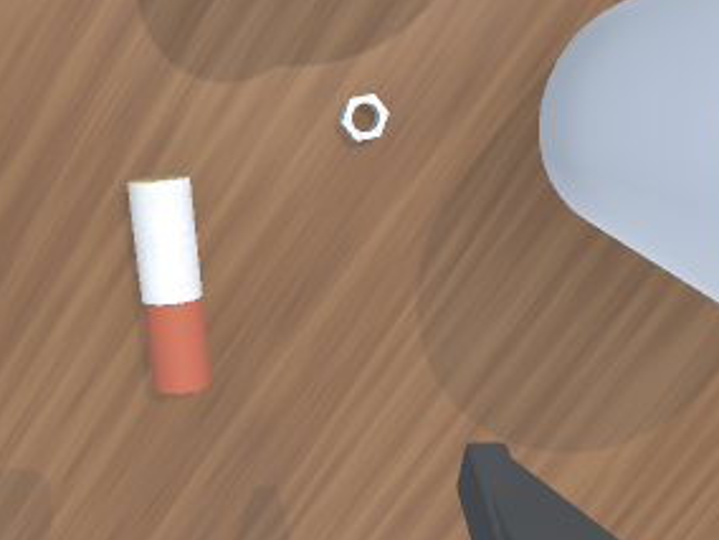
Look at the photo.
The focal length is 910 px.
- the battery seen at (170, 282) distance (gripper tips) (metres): 0.083
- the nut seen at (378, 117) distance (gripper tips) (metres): 0.116
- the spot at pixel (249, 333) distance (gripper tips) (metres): 0.099
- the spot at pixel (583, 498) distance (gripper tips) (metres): 0.159
